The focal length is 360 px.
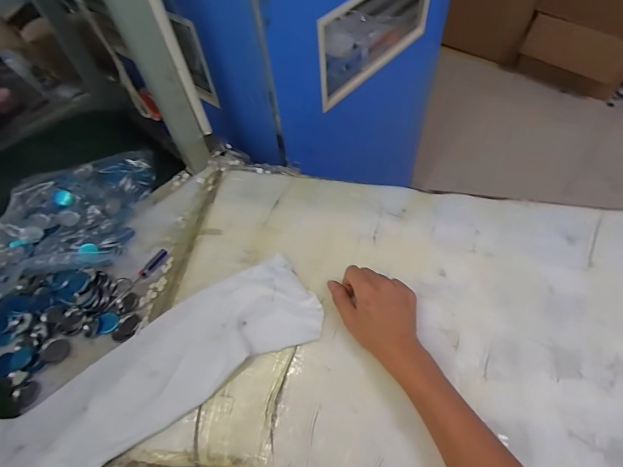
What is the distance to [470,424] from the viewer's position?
0.383m

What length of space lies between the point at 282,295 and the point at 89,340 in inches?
11.45

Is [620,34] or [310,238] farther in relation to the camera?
[620,34]

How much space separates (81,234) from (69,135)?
55.9 cm

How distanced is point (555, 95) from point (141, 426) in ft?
9.184

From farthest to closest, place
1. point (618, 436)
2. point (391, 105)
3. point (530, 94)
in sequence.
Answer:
point (530, 94), point (391, 105), point (618, 436)

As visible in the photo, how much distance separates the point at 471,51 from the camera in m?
2.470

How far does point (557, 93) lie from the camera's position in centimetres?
226.7

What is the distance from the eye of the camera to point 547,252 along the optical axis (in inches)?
21.11

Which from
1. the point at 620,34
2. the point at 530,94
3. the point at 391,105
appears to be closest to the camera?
the point at 391,105

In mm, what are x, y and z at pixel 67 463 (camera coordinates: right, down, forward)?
(-283, 267, 410)

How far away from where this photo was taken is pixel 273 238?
1.848 feet

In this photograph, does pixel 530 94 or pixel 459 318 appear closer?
pixel 459 318

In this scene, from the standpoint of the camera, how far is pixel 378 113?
2.858 feet

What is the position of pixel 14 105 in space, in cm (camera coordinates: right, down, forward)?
(-84.9, -36.7, 100.9)

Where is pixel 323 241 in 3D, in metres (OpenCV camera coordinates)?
(0.019, 0.013, 0.550)

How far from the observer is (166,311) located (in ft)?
1.661

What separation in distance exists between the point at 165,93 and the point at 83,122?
0.692 meters

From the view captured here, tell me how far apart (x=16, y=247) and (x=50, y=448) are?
388mm

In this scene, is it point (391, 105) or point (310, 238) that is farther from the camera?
point (391, 105)

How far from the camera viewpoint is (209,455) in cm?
39.5

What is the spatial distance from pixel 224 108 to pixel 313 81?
0.665 ft

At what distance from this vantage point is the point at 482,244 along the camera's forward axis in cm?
55.1
